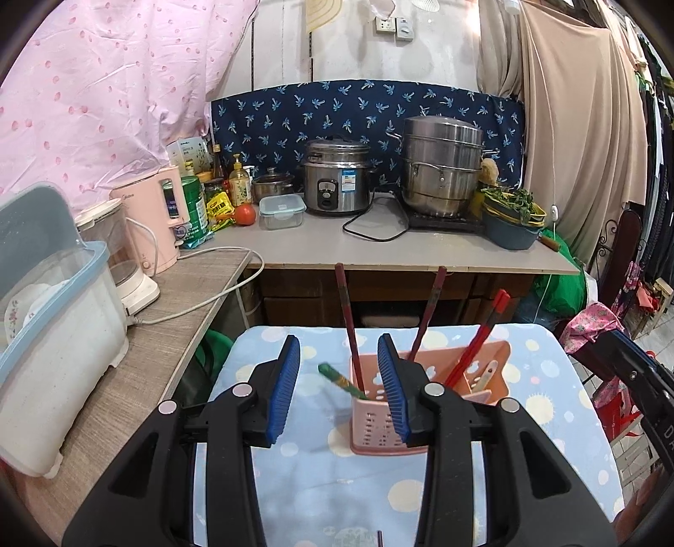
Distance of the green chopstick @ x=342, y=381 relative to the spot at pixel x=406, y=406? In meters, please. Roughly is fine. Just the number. 0.11
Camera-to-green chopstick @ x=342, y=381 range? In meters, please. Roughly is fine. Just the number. 0.18
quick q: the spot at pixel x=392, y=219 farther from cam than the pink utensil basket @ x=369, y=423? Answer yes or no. Yes
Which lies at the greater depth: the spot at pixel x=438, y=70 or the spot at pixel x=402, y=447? spot at pixel x=438, y=70
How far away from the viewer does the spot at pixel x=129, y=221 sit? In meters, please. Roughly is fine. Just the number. 0.44
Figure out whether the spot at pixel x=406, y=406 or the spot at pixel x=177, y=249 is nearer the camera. spot at pixel x=406, y=406
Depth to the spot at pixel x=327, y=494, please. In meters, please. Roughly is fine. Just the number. 0.23
